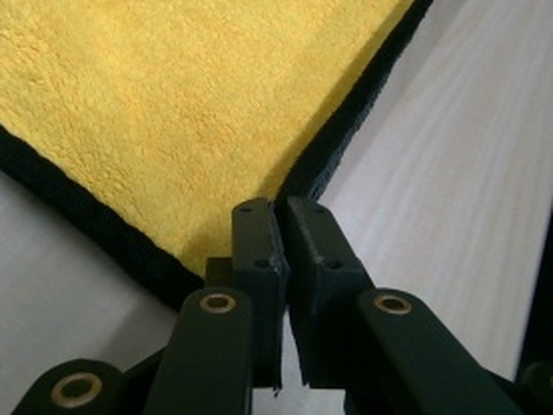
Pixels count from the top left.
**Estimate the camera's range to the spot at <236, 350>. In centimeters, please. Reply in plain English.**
The spot at <236, 350> is at a depth of 6.1 cm.

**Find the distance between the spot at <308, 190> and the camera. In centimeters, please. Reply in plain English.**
The distance from the camera to the spot at <308, 190> is 12.5 cm.

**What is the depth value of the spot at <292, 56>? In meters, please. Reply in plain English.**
The range from the camera to the spot at <292, 56> is 0.161 m.

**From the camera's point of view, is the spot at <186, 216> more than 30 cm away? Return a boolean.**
false

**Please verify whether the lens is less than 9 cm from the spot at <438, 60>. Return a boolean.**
false

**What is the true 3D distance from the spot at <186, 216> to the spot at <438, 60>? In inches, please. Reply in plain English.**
The actual distance between the spot at <186, 216> and the spot at <438, 60> is close to 5.2 in.

